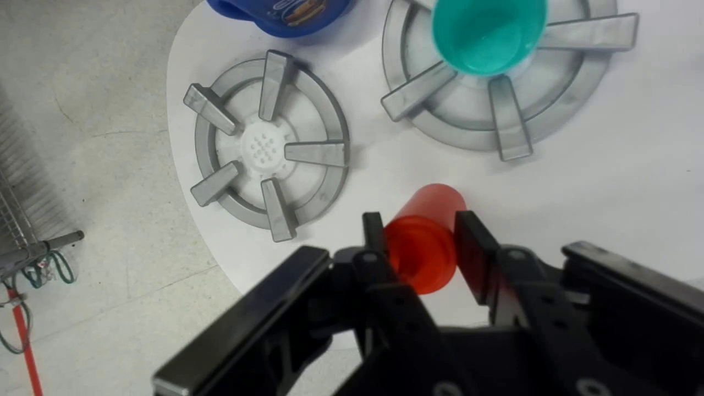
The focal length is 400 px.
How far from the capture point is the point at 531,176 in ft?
0.856

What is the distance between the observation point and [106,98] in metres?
0.935

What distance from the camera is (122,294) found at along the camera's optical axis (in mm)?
1053

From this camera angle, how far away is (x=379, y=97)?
282mm

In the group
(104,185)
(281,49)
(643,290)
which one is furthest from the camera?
(104,185)

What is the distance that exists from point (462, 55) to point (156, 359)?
1128mm

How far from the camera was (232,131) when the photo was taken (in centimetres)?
30.3

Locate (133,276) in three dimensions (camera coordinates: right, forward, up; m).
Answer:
(-0.554, 1.027, -0.199)

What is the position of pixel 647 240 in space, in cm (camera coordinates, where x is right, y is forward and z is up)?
(18.1, 24.7, -2.6)

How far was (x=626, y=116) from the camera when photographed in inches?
9.32

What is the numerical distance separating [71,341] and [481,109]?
1358 millimetres

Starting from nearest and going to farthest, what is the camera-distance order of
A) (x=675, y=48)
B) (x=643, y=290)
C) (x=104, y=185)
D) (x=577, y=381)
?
(x=577, y=381) → (x=643, y=290) → (x=675, y=48) → (x=104, y=185)

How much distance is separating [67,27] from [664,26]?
1.130 m

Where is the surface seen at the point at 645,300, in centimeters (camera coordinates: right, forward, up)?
(7.3, 10.0, -2.5)

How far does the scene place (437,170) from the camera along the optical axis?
0.922 feet

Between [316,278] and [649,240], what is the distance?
0.760 ft

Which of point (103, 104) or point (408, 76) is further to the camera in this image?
point (103, 104)

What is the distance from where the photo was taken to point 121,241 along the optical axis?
101.6 centimetres

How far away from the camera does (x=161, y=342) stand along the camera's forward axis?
41.09 inches

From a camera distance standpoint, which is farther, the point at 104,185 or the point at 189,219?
the point at 104,185

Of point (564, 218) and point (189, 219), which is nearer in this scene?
point (564, 218)

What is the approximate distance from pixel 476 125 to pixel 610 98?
0.076 metres

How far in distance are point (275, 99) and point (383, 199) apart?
0.106 m
